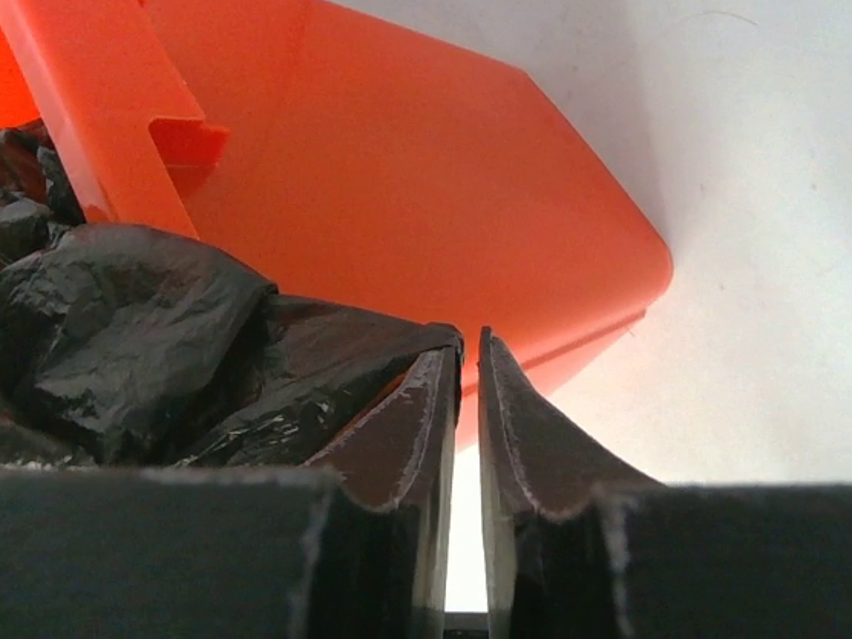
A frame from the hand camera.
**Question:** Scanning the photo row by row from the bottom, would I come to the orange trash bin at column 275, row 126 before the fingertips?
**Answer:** no

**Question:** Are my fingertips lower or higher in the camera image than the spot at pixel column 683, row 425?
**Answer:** higher

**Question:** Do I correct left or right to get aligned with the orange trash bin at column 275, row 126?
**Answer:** left

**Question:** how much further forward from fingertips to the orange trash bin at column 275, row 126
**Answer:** approx. 12.3 centimeters

